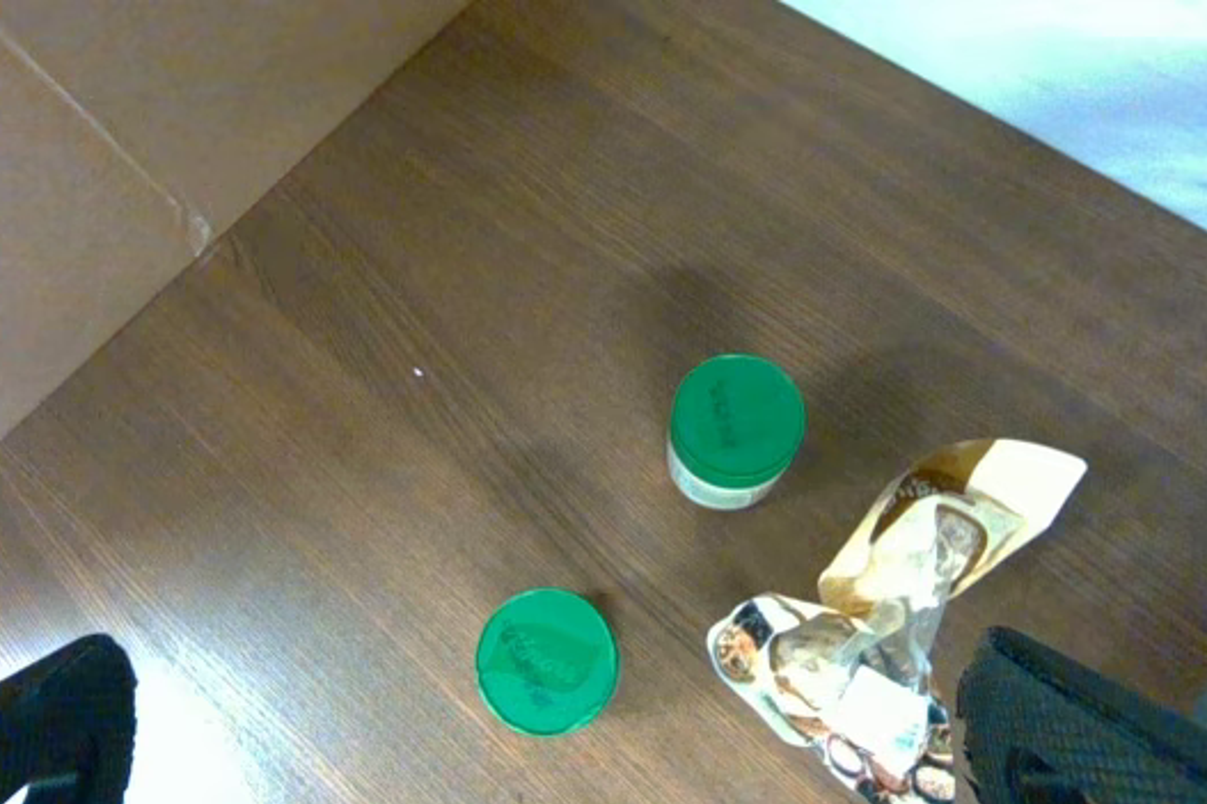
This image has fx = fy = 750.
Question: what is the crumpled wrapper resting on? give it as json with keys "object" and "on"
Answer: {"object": "crumpled wrapper", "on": "dark wooden surface"}

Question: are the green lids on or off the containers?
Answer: on, both closed

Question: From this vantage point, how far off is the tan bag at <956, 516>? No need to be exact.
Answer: 38 cm.

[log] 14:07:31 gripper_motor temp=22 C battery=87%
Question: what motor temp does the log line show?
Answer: 22 C

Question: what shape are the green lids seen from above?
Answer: they're round.

